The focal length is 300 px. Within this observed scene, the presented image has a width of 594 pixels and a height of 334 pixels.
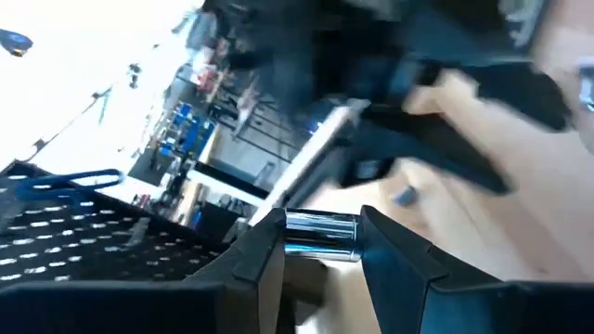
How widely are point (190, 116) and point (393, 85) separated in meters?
4.516

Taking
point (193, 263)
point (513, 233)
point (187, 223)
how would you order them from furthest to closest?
point (187, 223) → point (193, 263) → point (513, 233)

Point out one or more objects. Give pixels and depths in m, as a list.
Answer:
- shiny silver metal shaft [319,231]: 0.102 m

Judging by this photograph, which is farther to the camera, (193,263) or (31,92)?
(31,92)

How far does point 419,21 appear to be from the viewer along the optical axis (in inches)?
5.12

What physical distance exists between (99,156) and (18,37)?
4.905 feet

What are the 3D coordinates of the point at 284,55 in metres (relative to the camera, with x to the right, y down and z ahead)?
(-0.007, -0.055, 0.145)

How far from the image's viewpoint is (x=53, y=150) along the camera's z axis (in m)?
3.556

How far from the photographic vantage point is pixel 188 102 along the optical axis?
430.5 centimetres

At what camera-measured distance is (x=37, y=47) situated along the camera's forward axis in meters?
3.287

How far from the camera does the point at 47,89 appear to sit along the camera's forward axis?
11.262ft

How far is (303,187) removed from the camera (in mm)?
633

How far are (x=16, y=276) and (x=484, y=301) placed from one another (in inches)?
15.23

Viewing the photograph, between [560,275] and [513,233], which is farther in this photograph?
[513,233]

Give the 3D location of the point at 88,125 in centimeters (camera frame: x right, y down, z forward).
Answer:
(-270.2, -56.3, 382.6)

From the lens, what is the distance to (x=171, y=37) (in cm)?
412.2

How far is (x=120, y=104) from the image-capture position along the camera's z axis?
4.000 metres

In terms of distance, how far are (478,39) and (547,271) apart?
7.66 inches
